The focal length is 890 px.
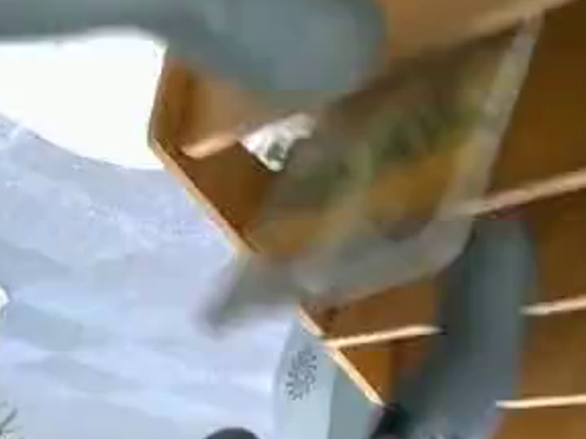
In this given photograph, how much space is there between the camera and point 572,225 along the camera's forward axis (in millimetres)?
162

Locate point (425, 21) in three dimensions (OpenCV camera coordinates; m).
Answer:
(0.020, -0.030, 0.135)

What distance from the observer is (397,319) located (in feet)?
0.602

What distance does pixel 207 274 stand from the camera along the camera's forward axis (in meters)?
2.614

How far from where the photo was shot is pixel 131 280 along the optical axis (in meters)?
2.763

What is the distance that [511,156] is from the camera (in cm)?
14.7

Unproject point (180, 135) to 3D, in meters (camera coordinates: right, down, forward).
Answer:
(-0.022, -0.016, 0.180)

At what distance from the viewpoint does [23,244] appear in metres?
2.619

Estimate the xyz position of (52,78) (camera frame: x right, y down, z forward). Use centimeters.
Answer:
(-6.1, -3.6, 23.3)

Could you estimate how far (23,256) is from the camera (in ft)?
8.904

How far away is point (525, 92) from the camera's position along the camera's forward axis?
0.152 metres

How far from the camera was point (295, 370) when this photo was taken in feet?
4.916
